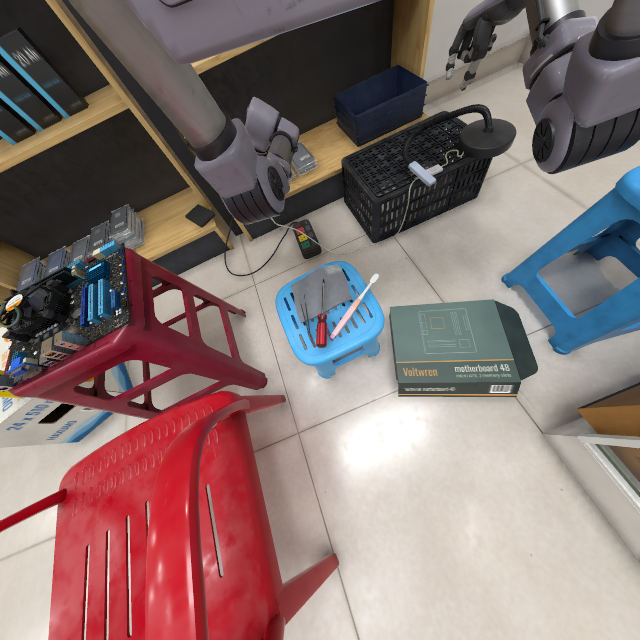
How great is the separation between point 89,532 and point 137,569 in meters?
0.128

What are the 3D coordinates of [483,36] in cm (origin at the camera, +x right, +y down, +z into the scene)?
(33.2, -57.6, 45.9)

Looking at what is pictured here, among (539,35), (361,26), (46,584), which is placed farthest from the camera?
(361,26)

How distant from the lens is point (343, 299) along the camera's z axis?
55.7cm

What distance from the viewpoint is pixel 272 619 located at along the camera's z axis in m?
0.317

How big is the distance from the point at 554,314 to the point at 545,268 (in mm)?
218

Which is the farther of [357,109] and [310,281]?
[357,109]

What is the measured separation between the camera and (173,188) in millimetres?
1085

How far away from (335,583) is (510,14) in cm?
124.9

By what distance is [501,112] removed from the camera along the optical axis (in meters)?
1.065

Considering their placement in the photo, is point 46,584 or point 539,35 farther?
point 46,584

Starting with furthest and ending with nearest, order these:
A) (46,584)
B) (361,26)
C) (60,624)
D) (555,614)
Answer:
1. (361,26)
2. (46,584)
3. (555,614)
4. (60,624)

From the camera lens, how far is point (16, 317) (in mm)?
394

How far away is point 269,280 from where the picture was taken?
949 mm

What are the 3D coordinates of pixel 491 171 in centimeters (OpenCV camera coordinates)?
(71.1, -61.5, 93.6)

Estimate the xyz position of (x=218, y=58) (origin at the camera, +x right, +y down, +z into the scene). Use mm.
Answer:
(-299, -771, 666)

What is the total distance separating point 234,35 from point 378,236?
2.642ft

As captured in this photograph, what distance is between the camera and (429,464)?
59.0cm

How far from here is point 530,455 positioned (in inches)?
21.87

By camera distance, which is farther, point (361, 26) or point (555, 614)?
point (361, 26)

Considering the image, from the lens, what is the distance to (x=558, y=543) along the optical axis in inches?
19.23

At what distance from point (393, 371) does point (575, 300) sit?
0.578 meters

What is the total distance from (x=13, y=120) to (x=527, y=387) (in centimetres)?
168.3
